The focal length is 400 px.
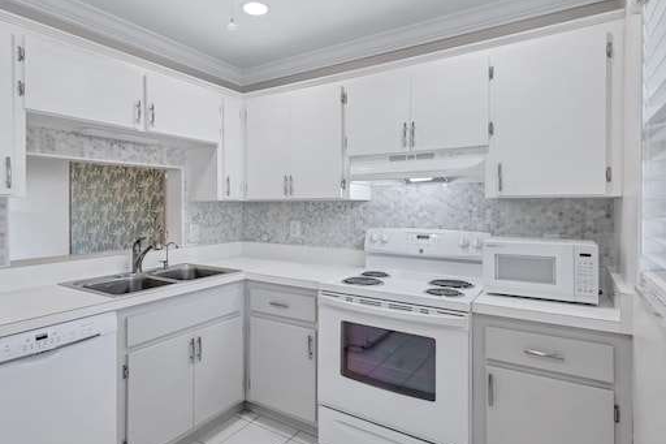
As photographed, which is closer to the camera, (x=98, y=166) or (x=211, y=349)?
(x=211, y=349)

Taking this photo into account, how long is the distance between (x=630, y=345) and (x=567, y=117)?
1.03 meters

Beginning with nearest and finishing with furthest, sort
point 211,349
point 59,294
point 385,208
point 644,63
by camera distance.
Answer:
point 644,63
point 59,294
point 211,349
point 385,208

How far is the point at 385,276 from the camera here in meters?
2.52

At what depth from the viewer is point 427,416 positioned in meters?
1.93

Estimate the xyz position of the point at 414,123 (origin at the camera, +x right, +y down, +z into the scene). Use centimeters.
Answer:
(47, -58, 233)

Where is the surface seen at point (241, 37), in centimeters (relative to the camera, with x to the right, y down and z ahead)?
(-63, -127, 264)

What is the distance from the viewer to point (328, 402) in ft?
7.31

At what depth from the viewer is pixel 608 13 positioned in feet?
6.04

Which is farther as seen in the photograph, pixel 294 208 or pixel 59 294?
pixel 294 208

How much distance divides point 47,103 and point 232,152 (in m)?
1.26

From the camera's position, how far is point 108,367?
180cm

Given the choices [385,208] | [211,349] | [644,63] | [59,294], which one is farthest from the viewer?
[385,208]

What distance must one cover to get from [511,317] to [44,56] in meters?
2.48

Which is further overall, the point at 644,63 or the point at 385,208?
the point at 385,208

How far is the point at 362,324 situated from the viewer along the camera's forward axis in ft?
6.96

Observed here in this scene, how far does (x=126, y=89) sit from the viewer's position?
2.18 metres

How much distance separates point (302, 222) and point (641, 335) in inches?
86.3

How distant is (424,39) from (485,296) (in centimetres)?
166

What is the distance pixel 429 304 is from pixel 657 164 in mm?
1020

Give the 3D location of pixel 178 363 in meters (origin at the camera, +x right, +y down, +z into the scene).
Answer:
(-0.85, 0.77, 2.16)

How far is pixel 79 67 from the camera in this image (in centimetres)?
195

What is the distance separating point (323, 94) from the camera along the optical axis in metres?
2.63
